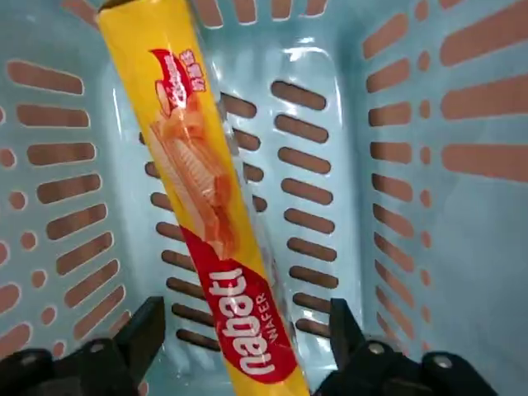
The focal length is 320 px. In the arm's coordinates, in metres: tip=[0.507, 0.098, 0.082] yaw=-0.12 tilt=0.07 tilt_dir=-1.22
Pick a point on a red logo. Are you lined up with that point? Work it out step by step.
Red logo: pixel (253, 340)
Going straight down, the gripper lands at: (248, 306)
Error right in the image ≈ 0.003 m
Error up in the image ≈ -0.007 m
Image right, in the arm's axes = (cos(yaw), sin(yaw)) = (cos(-0.12), sin(-0.12)) = (0.993, -0.120)
Image up, in the arm's axes = (-sin(yaw), cos(yaw)) = (0.120, 0.993)
Move = error right · image right + error up · image up = 0.003 · (0.993, -0.120) + (-0.007) · (0.120, 0.993) = (0.002, -0.007) m
Goal = tip + move = (0.507, 0.098) + (0.002, -0.007) = (0.509, 0.091) m
Distance to move = √(0.002² + (-0.007)²) = 0.007 m
Lined up (within 0.02 m)? 0.007 < 0.02, so yes
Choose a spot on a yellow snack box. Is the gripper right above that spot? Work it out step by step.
Yellow snack box: pixel (149, 35)
Going straight down, the gripper lands at: (248, 306)
Error right in the image ≈ -0.034 m
Error up in the image ≈ 0.119 m
Image right, in the arm's axes = (cos(yaw), sin(yaw)) = (cos(-0.12), sin(-0.12)) = (0.993, -0.120)
Image up, in the arm's axes = (-sin(yaw), cos(yaw)) = (0.120, 0.993)
Move = error right · image right + error up · image up = -0.034 · (0.993, -0.120) + 0.119 · (0.120, 0.993) = (-0.019, 0.122) m
Goal = tip + move = (0.507, 0.098) + (-0.019, 0.122) = (0.488, 0.220) m
Distance to move = √((-0.019)² + 0.122²) = 0.123 m
Lined up (within 0.02 m)? 0.123 ≥ 0.02, so no
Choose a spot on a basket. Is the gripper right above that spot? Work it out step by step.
Basket: pixel (378, 111)
Going straight down, the gripper lands at: (248, 306)
Error right in the image ≈ 0.074 m
Error up in the image ≈ 0.096 m
Image right, in the arm's axes = (cos(yaw), sin(yaw)) = (cos(-0.12), sin(-0.12)) = (0.993, -0.120)
Image up, in the arm's axes = (-sin(yaw), cos(yaw)) = (0.120, 0.993)
Move = error right · image right + error up · image up = 0.074 · (0.993, -0.120) + 0.096 · (0.120, 0.993) = (0.085, 0.086) m
Goal = tip + move = (0.507, 0.098) + (0.085, 0.086) = (0.592, 0.184) m
Distance to move = √(0.085² + 0.086²) = 0.121 m
Lined up (within 0.02 m)? 0.121 ≥ 0.02, so no
